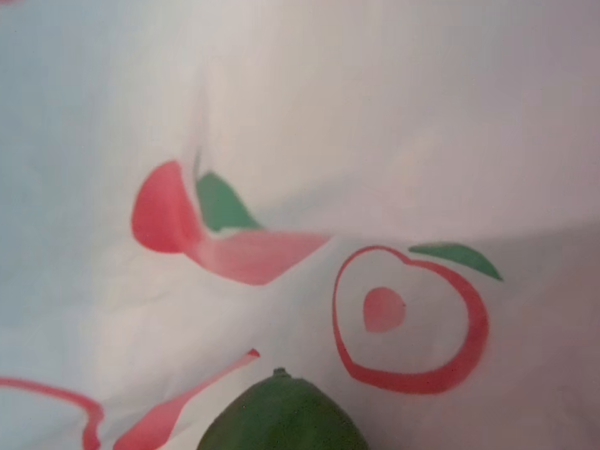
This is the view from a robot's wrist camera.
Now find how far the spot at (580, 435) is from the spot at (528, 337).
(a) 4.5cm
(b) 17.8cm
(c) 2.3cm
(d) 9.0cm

c

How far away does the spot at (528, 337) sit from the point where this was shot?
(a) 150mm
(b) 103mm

b

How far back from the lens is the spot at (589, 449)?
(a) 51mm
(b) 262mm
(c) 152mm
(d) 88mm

d

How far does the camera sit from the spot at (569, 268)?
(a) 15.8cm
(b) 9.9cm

b

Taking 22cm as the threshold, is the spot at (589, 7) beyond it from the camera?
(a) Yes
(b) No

b

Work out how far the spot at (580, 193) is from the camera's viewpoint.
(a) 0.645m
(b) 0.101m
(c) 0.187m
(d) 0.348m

b

